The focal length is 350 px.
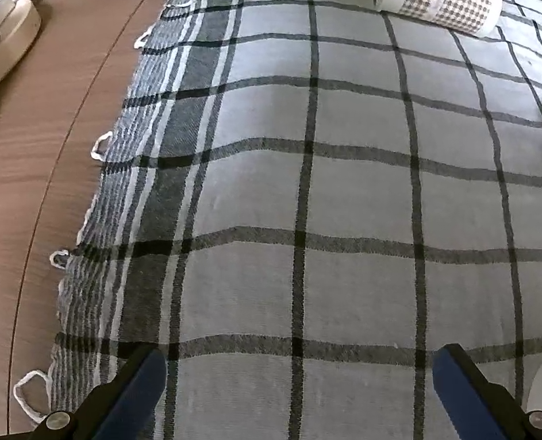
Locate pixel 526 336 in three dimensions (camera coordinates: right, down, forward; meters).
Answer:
(0.136, 0.060, 0.145)

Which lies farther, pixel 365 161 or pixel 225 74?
pixel 225 74

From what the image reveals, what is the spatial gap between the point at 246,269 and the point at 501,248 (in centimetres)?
14.0

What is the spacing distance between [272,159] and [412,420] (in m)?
0.15

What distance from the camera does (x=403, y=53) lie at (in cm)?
23.0

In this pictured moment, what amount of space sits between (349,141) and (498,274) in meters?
0.11

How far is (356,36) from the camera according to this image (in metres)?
0.24

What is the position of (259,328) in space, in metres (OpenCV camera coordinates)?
(-0.006, 0.050, 0.159)

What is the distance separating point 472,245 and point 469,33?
0.644 ft

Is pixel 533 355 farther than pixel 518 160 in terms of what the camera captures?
No

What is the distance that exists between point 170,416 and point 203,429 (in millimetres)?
18

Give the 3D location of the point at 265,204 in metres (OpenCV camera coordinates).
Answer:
(-0.003, -0.008, 0.183)

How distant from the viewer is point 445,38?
240 mm

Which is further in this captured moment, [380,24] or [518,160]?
[380,24]

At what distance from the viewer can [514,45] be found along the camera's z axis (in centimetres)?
24.0

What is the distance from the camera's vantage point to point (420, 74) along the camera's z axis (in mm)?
220

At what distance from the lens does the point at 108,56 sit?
0.26 m

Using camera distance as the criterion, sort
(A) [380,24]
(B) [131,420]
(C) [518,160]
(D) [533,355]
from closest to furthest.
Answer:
(B) [131,420] → (D) [533,355] → (C) [518,160] → (A) [380,24]

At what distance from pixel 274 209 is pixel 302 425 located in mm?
107

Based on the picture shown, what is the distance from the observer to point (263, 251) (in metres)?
0.17

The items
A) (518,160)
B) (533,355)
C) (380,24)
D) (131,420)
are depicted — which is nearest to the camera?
(131,420)

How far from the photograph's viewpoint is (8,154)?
0.23 meters

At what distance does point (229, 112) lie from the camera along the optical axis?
209 mm
